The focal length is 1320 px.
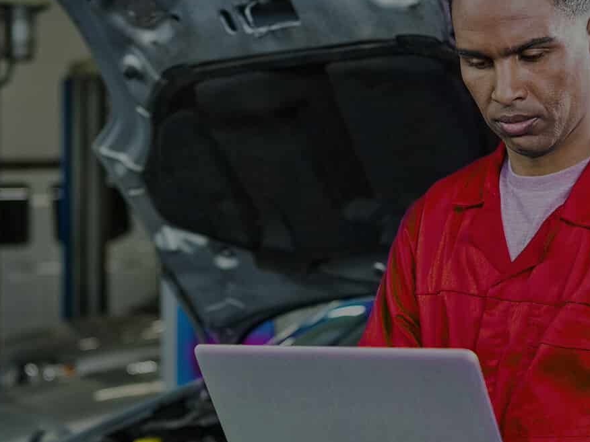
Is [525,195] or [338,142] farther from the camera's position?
[338,142]

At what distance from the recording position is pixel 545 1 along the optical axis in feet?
5.11

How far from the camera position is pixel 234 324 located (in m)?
2.79

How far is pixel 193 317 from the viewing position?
282cm

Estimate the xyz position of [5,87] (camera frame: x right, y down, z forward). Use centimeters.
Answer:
(-236, -109, 1065)

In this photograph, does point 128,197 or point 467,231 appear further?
point 128,197

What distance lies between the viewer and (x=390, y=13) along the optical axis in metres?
1.98

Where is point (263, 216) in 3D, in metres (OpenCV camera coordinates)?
(-0.06, -0.01, 2.61)

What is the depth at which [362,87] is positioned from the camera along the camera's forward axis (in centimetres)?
224

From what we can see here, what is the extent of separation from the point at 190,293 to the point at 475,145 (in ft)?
2.60

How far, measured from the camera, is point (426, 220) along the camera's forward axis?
1.81 meters

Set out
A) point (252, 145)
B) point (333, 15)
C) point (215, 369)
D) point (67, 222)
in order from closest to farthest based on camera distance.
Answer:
point (215, 369) → point (333, 15) → point (252, 145) → point (67, 222)

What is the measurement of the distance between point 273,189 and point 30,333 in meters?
4.32

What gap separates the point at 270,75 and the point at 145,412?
3.17ft

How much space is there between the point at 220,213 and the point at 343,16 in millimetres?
709

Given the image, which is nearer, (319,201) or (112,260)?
(319,201)

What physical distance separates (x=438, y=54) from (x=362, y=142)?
41cm

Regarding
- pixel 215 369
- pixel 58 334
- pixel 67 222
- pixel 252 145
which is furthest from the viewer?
pixel 67 222

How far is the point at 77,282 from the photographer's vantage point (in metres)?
9.03

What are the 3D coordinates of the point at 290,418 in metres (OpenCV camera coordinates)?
(0.00, 0.22, 1.45)

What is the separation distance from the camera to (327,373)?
1.38m

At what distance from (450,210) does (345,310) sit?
1.37 m

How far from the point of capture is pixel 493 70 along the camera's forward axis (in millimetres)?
1603
